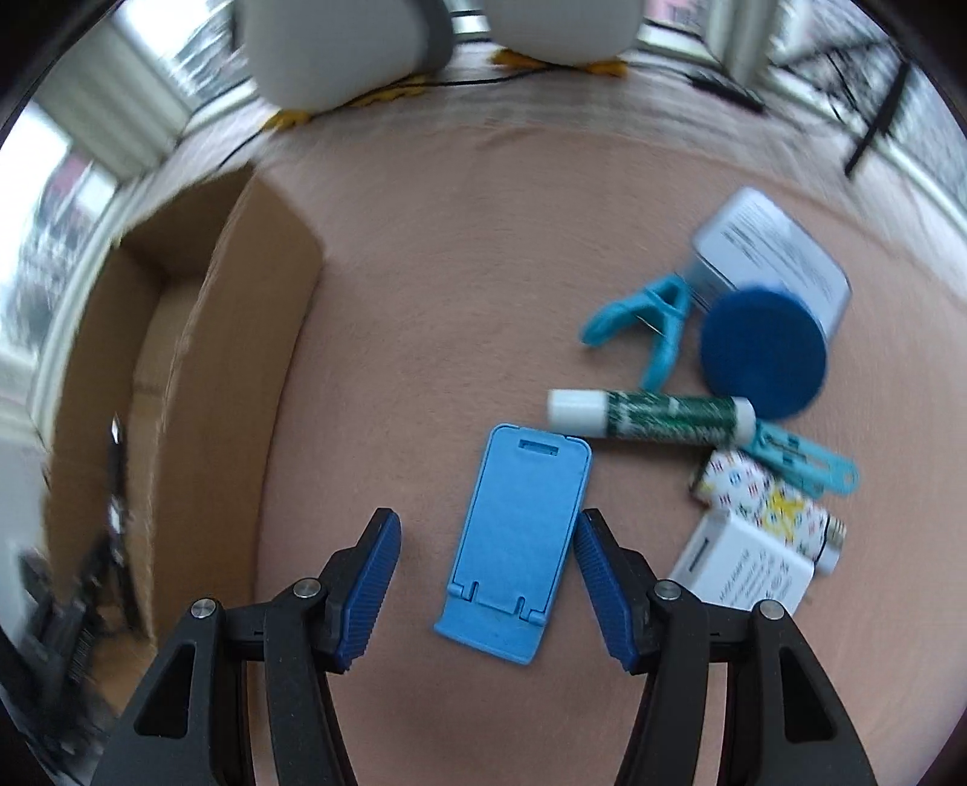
- the flat blue plastic phone stand how wide
In metres, please. Format: JSON
- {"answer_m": 0.035}
